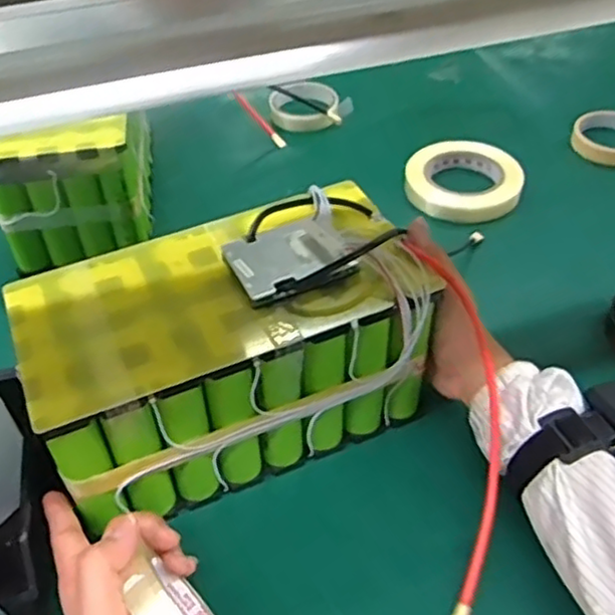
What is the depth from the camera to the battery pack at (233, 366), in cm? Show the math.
Edge pixels: (29, 417), (442, 288)
True size across the line of sight ≈ 31.9 cm
Size in the image = √((442 - 29)² + (417 - 288)²) = 433 px
Focal length ≈ 690 px
Depth = focal length × true size / size in the image = 690 × 31.9 / 433 = 50.8 cm
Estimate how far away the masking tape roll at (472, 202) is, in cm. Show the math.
Edge pixels: (404, 182), (524, 182)
True size across the line of sight ≈ 13.3 cm
Size in the image = 524 - 404 = 120 px
Depth = focal length × true size / size in the image = 690 × 13.3 / 120 = 76.5 cm
